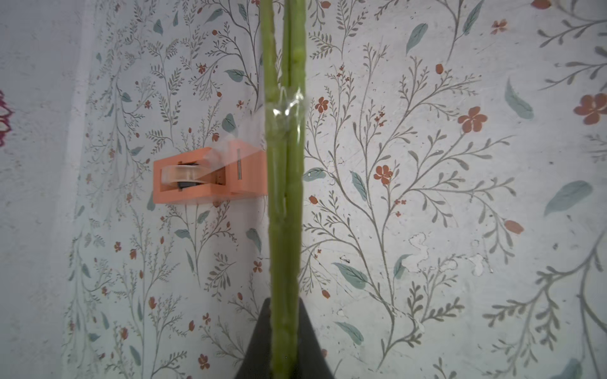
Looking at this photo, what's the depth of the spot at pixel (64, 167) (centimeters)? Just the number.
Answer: 40.5
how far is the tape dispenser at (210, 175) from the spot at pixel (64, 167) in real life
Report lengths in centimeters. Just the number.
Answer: 41.9
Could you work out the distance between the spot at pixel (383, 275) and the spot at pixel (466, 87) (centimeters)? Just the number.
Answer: 15.7
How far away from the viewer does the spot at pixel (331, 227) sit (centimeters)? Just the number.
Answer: 20.0
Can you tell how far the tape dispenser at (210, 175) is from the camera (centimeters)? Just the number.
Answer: 19.0
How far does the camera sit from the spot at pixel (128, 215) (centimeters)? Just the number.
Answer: 32.2
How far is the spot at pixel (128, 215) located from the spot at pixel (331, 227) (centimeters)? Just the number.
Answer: 30.8
